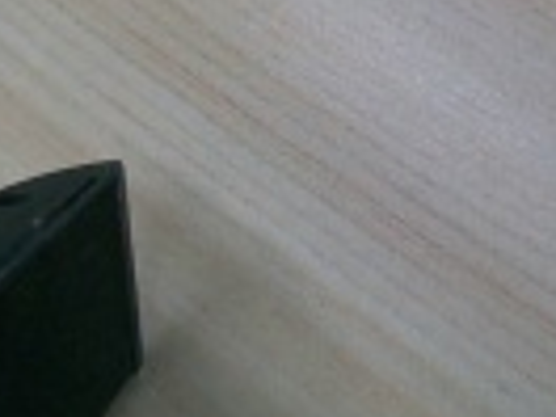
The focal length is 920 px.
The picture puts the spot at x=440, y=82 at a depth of 118 millimeters.
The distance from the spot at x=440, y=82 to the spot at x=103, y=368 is 56 millimeters.
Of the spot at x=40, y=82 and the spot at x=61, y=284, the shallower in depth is the spot at x=61, y=284.
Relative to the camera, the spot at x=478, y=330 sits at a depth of 105 millimeters.
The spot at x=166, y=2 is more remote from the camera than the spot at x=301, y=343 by 21 millimeters.
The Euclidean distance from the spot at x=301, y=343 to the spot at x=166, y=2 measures 52 millimeters.
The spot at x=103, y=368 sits 88 millimeters from the camera.
